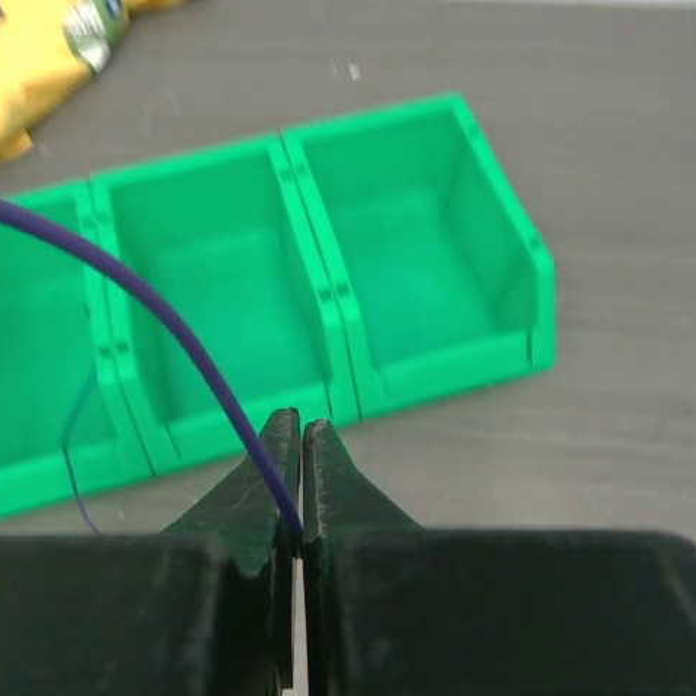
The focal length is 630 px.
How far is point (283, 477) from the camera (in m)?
0.102
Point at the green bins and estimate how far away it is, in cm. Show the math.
Location: (403, 290)
Endpoints: (391, 107), (470, 389)
Apparent size = sqrt((470 - 391)^2 + (389 - 107)^2) = 293 px
Real size ≈ 18.4 cm
Depth = focal length * real size / apparent size = 630 * 18.4 / 293 = 39.6 cm
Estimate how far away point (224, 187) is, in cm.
40.7
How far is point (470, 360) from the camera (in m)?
0.360
